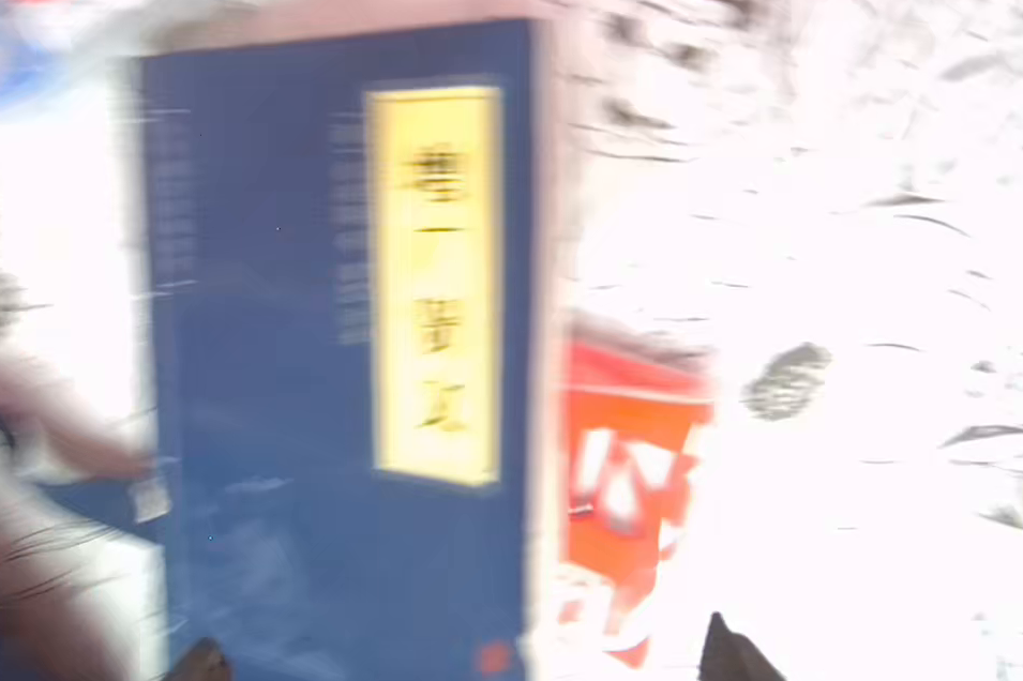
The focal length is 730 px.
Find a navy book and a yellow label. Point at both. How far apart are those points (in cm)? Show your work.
Navy book: at (335, 159), depth ≈ 19.0 cm
Yellow label: at (435, 159), depth ≈ 17.9 cm
Difference across the image ≈ 2.7 cm
Depth difference = 19.0 − 17.9 = 1.1 cm
Straight-line distance = √(difference across the image² + depth difference²) = √(2.7² + 1.1²) = 2.9 cm
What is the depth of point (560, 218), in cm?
19.5
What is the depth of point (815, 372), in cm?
17.9
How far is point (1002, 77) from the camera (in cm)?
16.0
